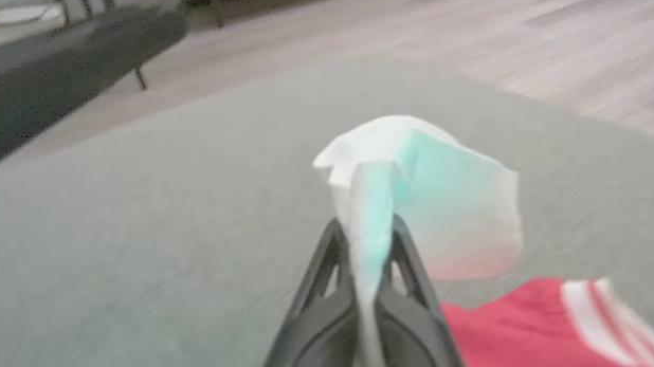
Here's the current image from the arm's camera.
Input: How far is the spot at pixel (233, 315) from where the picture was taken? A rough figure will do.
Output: 253 millimeters
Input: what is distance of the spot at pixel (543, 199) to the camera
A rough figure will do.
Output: 296 millimeters
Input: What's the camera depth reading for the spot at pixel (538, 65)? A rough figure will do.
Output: 1390 millimeters
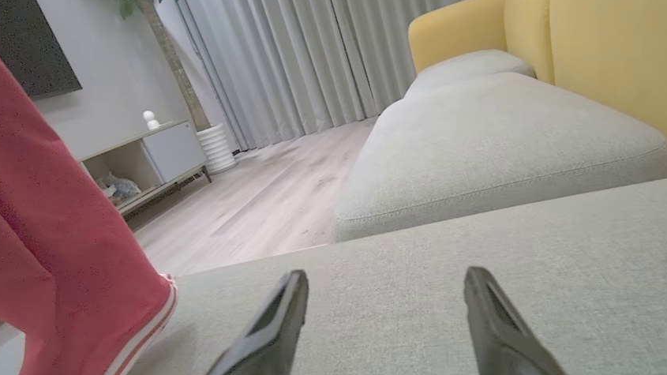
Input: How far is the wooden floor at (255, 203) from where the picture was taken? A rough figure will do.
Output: 2211 millimeters
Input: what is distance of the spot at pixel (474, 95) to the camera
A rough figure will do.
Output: 1126 millimeters
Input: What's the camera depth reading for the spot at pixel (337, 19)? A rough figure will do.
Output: 3578 millimeters
